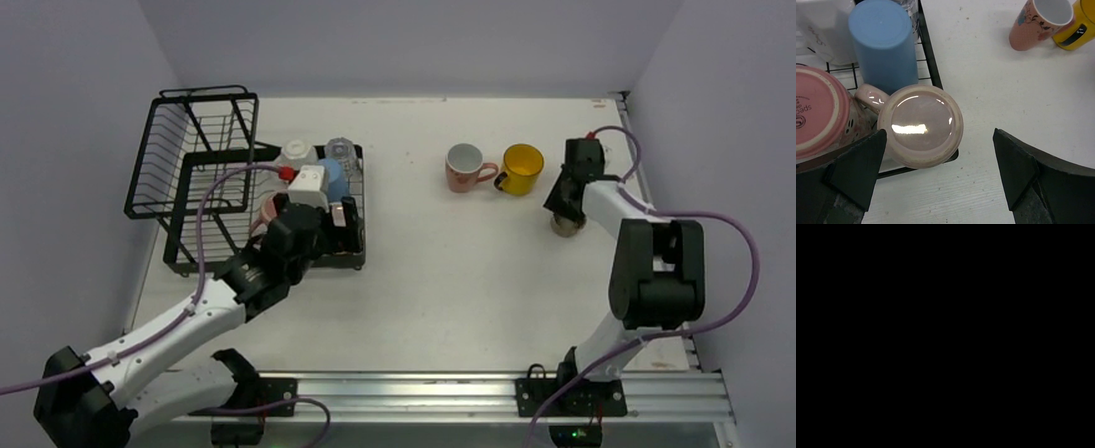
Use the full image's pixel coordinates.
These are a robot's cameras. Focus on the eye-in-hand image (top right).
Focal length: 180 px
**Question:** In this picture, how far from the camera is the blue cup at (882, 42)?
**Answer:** 170 mm.

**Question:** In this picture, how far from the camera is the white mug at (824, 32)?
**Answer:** 218 mm.

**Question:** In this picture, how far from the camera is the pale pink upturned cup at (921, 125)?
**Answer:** 169 mm.

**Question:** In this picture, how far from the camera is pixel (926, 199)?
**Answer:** 287 mm.

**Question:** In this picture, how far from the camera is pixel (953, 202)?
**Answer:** 294 mm.

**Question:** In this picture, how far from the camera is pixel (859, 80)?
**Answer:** 292 mm.

